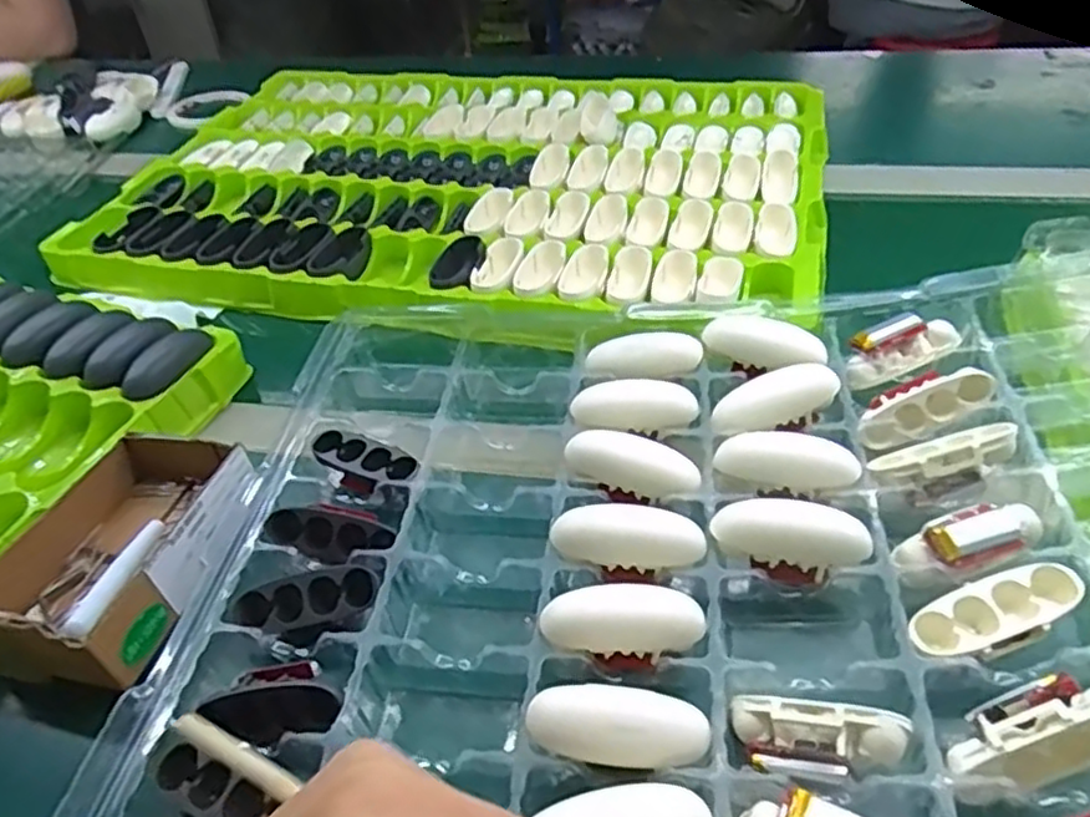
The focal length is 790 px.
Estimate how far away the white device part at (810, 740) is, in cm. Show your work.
Opposite edges: (729, 723), (909, 744)
Physical span ≈ 6.6 cm
Span in pixels = √((909 - 729)² + (744 - 723)²) = 181 px
Depth = focal length × physical span / span in pixels = 790 × 6.6 / 181 = 28.8 cm
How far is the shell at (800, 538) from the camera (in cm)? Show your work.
Opposite edges: (709, 522), (873, 545)
Physical span ≈ 7.2 cm
Span in pixels = √((873 - 709)² + (545 - 522)²) = 166 px
Depth = focal length × physical span / span in pixels = 790 × 7.2 / 166 = 34.3 cm
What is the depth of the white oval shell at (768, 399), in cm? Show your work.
Opposite edges: (715, 405), (838, 394)
Physical span ≈ 6.4 cm
Span in pixels = √((838 - 715)² + (405 - 394)²) = 123 px
Depth = focal length × physical span / span in pixels = 790 × 6.4 / 123 = 41.1 cm
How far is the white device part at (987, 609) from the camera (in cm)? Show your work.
Opposite edges: (918, 650), (1076, 572)
Physical span ≈ 6.8 cm
Span in pixels = √((1076 - 918)² + (650 - 572)²) = 176 px
Depth = focal length × physical span / span in pixels = 790 × 6.8 / 176 = 30.5 cm
